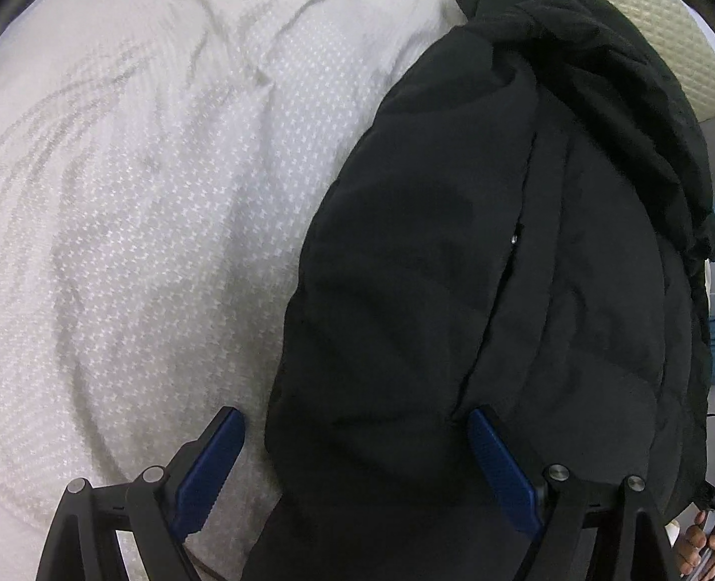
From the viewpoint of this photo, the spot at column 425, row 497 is nine centimetres away.
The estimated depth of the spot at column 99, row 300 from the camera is thirteen centimetres.
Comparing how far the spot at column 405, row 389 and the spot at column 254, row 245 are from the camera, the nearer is the spot at column 405, row 389.
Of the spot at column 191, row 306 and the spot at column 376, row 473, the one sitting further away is the spot at column 191, row 306.
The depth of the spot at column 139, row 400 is twelve centimetres.
